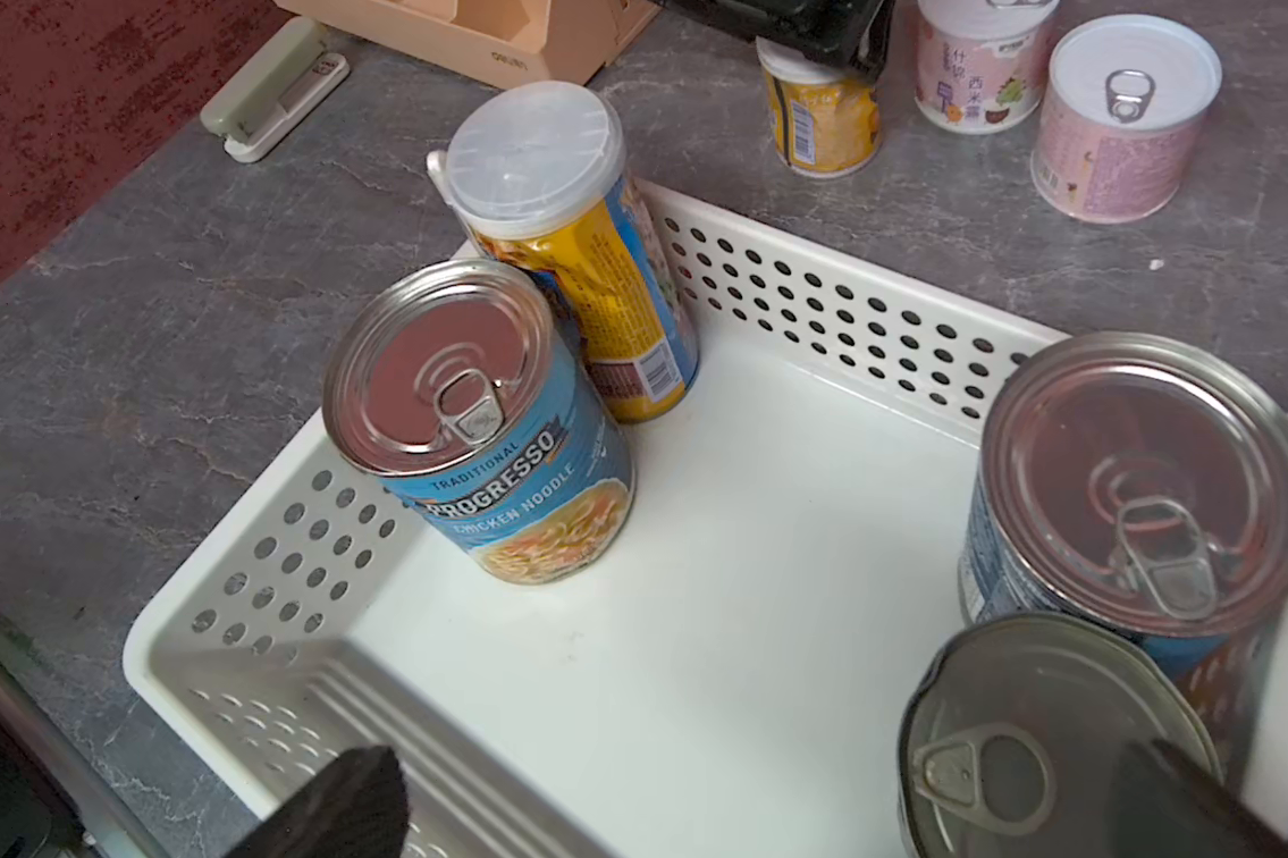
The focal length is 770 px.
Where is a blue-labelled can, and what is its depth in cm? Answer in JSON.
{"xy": [465, 410], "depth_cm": 26.5}
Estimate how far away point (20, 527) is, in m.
0.407
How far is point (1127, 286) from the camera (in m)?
0.376
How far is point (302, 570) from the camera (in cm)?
31.3
